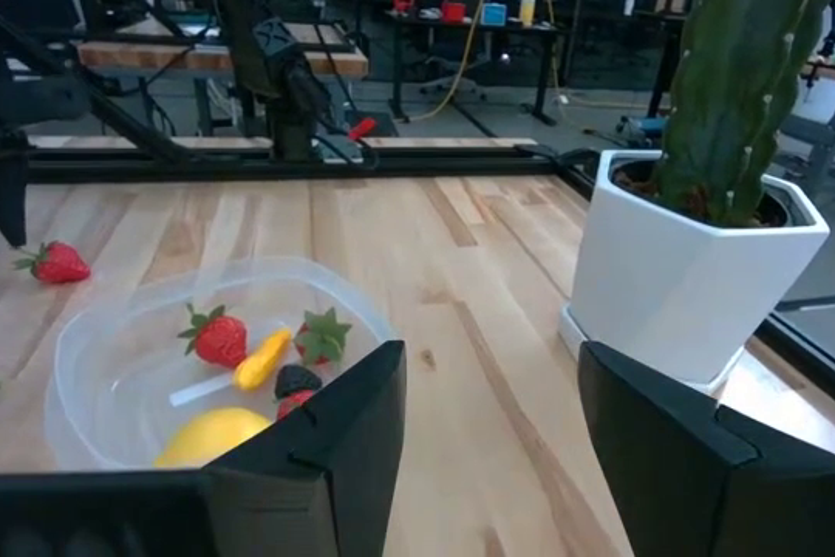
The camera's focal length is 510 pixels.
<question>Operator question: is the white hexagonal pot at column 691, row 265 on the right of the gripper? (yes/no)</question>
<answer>Yes</answer>
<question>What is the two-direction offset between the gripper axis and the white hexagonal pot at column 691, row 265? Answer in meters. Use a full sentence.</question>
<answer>In gripper coordinates, pointing the fingers straight at the white hexagonal pot at column 691, row 265 calls for a shift of 0.115 m right and 0.035 m down.</answer>
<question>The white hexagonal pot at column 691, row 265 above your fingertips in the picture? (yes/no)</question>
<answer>Yes.</answer>
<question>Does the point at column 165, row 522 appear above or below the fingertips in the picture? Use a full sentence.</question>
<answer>In the picture, the point at column 165, row 522 is below the fingertips.</answer>
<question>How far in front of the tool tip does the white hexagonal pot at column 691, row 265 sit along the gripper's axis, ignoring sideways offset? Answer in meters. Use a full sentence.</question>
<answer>In the pointing direction, the distance still to close between the jaws and the white hexagonal pot at column 691, row 265 is 0.162 m.</answer>
